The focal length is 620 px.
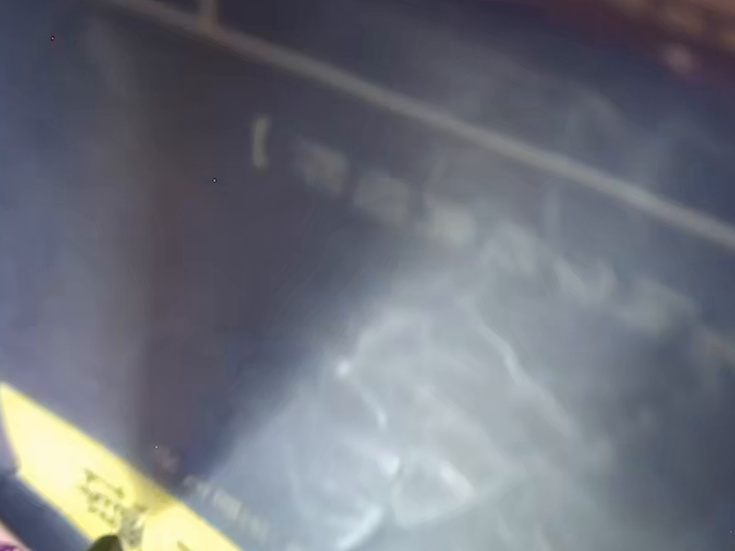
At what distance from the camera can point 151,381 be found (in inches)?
3.35

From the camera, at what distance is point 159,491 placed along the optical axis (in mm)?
99

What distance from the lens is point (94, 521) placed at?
4.53 inches

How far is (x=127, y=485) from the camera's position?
0.335ft
